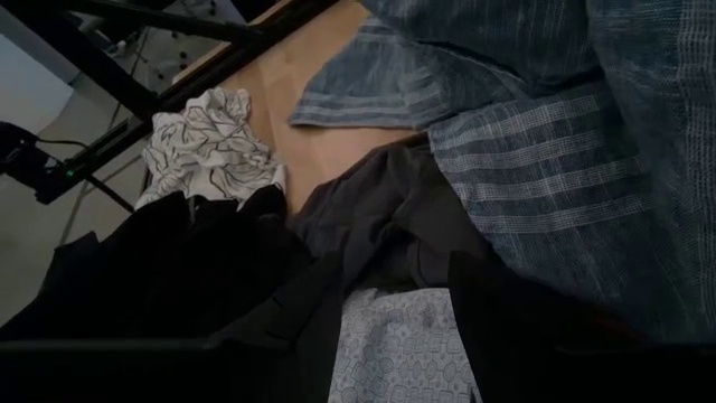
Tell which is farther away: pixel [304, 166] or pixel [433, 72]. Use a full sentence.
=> Of pixel [304, 166] and pixel [433, 72], the camera is farther from pixel [304, 166].
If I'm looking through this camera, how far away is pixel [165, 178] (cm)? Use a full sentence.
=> The depth of pixel [165, 178] is 36.3 centimeters.
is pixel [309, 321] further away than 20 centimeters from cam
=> No.
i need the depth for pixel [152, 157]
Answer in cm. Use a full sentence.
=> From the look of it, pixel [152, 157] is 38.3 centimeters from the camera.
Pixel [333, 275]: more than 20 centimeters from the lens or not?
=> No.
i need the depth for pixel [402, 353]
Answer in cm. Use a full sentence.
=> The range from the camera to pixel [402, 353] is 17.3 centimeters.
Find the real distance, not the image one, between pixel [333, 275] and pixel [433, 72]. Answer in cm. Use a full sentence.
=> Taking depth into account, pixel [333, 275] and pixel [433, 72] are 20.2 centimeters apart.
